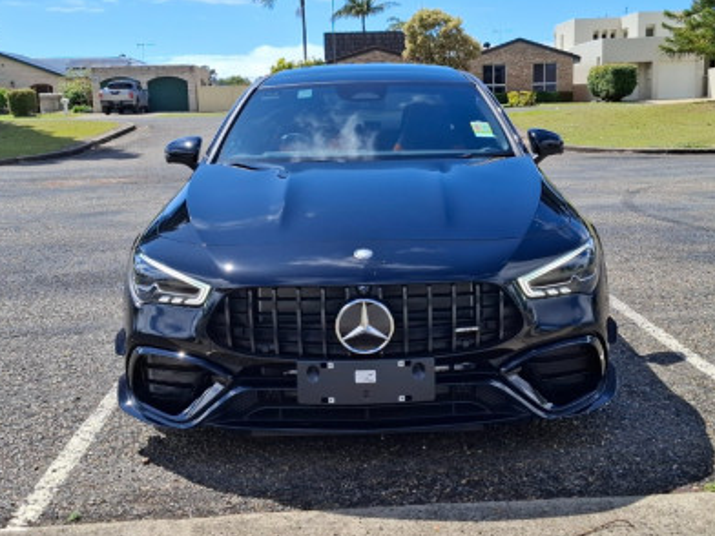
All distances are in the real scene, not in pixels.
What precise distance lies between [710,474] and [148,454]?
7.14 feet

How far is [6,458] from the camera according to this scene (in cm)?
341

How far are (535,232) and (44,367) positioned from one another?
2757 mm

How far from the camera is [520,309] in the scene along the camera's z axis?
9.93 feet

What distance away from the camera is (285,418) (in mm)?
3064

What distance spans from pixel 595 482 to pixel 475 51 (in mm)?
43478

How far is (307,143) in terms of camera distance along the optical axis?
173 inches

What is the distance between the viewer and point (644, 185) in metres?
12.0

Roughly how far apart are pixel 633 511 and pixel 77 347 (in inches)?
128

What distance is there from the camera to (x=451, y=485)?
3092 mm

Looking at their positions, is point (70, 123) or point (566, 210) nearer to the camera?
point (566, 210)

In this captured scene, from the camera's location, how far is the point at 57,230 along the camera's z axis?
8979mm

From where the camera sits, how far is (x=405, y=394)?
2.97m

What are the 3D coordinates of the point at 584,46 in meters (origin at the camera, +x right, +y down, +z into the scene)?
(15.42, -15.05, 56.11)

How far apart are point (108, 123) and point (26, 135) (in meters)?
6.01

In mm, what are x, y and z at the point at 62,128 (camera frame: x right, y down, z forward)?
(-9067, -4306, 26106)

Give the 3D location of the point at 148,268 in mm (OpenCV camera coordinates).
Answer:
(-795, 3, 3226)

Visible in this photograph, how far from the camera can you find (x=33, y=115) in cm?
3986

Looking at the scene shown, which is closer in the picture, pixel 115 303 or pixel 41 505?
pixel 41 505

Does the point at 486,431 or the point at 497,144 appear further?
the point at 497,144

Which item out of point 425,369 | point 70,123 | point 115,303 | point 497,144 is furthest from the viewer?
point 70,123

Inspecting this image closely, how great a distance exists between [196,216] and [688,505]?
7.14ft

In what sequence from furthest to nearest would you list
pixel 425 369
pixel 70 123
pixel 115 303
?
1. pixel 70 123
2. pixel 115 303
3. pixel 425 369
